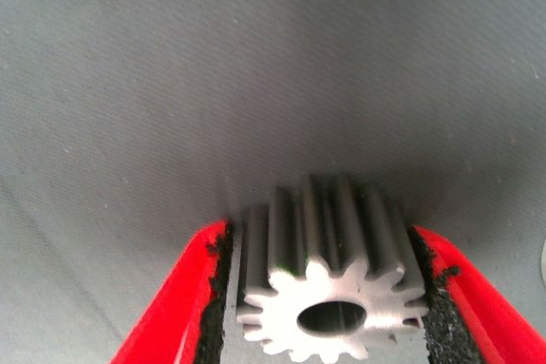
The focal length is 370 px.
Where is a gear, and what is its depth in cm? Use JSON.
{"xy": [331, 287], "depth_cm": 7.1}
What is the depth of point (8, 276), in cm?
11.0
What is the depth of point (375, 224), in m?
0.080
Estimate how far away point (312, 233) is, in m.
0.074
